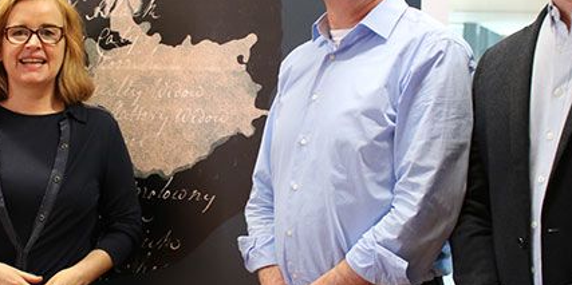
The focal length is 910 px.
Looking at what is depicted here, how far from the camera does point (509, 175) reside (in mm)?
1927

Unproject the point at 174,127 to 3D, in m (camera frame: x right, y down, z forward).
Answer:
(-0.36, -0.05, 2.96)

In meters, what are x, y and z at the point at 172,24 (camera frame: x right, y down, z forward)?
(-0.37, -0.39, 2.96)

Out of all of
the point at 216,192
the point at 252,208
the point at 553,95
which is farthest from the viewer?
the point at 216,192

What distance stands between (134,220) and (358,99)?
33.7 inches

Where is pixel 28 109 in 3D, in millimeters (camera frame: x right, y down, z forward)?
(-754, -97, 2632)

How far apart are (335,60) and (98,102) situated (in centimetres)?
107

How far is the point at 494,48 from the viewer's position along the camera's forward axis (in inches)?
83.3

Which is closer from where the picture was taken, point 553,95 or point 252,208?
point 553,95

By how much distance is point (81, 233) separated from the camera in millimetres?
2568

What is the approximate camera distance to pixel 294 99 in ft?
7.77

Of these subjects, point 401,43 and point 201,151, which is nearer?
point 401,43

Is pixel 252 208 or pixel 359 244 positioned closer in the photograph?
pixel 359 244

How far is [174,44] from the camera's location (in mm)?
2954

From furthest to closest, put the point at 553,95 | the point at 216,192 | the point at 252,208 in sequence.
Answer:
1. the point at 216,192
2. the point at 252,208
3. the point at 553,95

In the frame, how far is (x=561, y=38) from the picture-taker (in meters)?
1.93

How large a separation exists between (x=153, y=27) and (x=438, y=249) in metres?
1.32

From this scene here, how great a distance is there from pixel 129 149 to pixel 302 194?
980mm

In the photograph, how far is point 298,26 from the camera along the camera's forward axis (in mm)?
2835

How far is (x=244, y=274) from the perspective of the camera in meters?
2.88

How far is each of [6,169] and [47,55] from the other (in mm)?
353

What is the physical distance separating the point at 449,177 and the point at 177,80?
118 centimetres

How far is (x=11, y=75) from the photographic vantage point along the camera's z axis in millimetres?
2614
